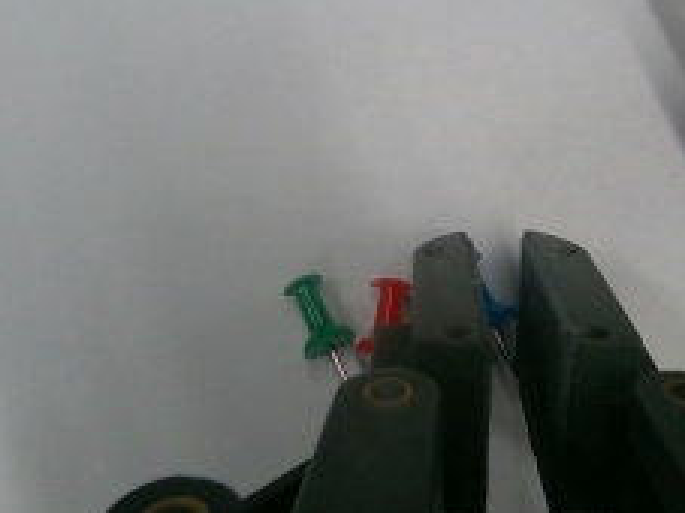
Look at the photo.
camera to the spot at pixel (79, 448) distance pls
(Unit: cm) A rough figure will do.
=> 12 centimetres
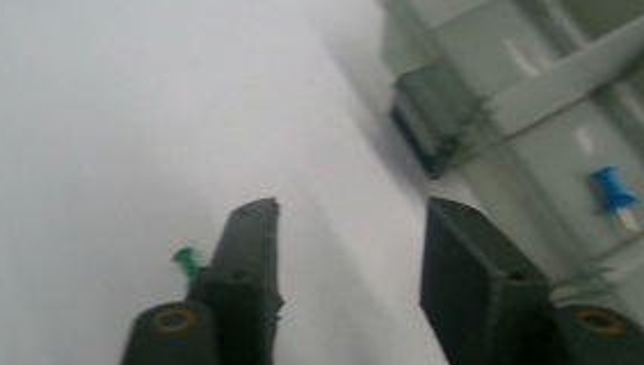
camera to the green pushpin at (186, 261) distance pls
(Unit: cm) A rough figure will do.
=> 15 centimetres
